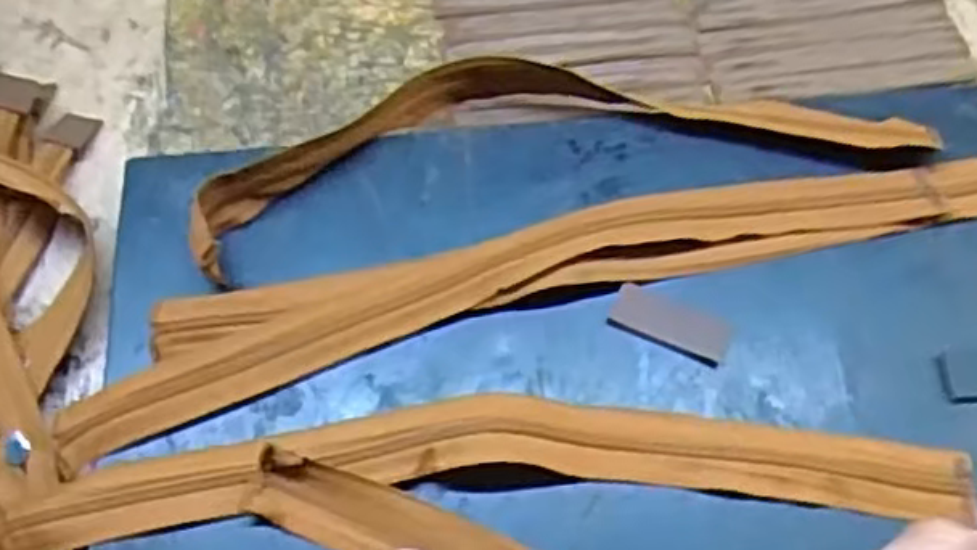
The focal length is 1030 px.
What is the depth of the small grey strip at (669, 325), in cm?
42.9
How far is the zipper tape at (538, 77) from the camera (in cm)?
46.8
